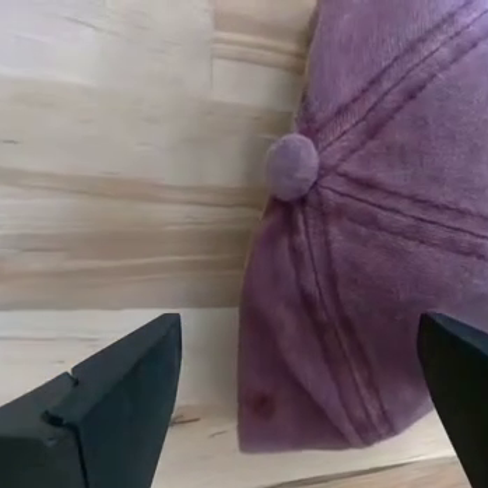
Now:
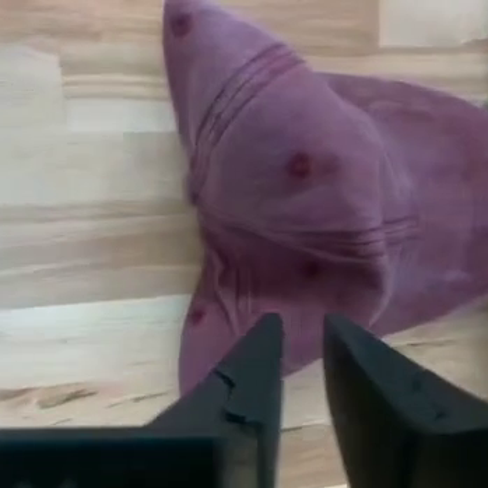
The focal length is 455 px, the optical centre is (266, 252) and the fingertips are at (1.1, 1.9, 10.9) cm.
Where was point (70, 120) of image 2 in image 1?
[210, 85]
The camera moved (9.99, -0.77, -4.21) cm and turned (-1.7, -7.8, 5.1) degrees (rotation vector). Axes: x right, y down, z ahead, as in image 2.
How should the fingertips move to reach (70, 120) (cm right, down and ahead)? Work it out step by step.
Match in image 1: (210, 85)
Lens distortion: small
Corrected for the turn = (210, 85) rotated by (1.7, 7.8, -5.1) degrees = (257, 74)
Parallax in x = 257 − 70 = 187 px
Pixels from centre = 257 − 266 = -9 px
Depth = (focal length × move right − pixels from centre × move ahead) / parallax = (455 × 9.99 − (-9) × (-4.21)) / 187 = (4545.45 − 37.89) / 187 = 4507.56 / 187 = 24.1 cm
Right of the camera = (x − centre x) × depth / focal length = (70 − 266) × 24.1 / 455 = -10.4 cm
Down from the camera = (y − centre y) × depth / focal length = (120 − 252) × 24.1 / 455 = -7.0 cm
Offset = (right, down, depth) − fingertips = (-10.4, -7.0, 24.1) − (1.1, 1.9, 10.9) = (-11.5, -8.9, 13.2) cm
Is that point where the fingertips would close? no
